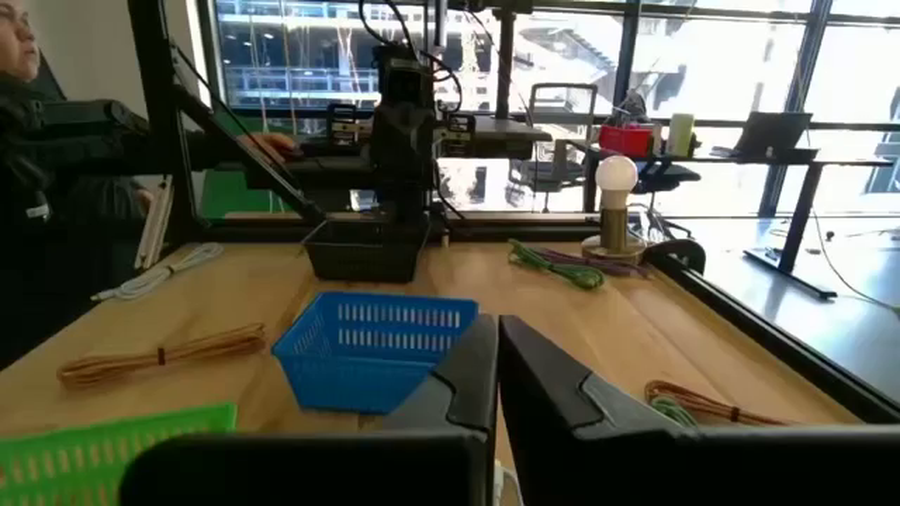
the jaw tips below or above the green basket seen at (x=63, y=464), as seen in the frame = above
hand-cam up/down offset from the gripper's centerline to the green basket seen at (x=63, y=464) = 144 mm down
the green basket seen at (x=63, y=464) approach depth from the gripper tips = 99 mm
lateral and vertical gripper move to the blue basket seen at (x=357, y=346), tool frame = 109 mm left, 184 mm down
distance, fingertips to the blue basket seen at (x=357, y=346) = 358 mm
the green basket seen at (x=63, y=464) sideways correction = 233 mm left
